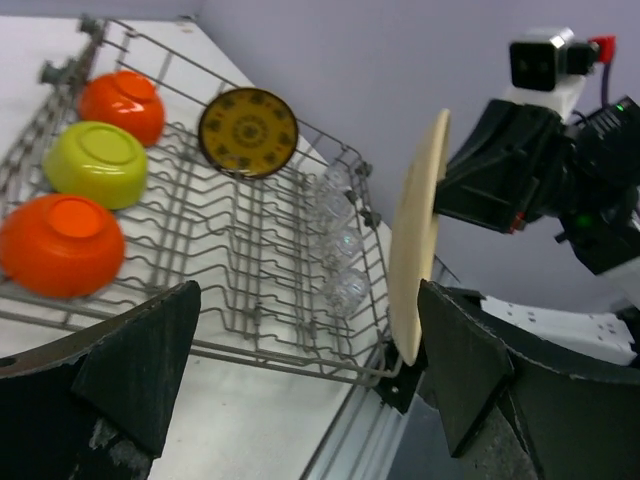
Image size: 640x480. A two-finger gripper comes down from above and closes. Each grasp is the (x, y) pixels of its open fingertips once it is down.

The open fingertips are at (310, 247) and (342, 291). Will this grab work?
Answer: No

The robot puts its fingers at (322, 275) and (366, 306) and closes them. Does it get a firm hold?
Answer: Yes

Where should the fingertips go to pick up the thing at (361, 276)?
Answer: [[329, 270], [363, 314]]

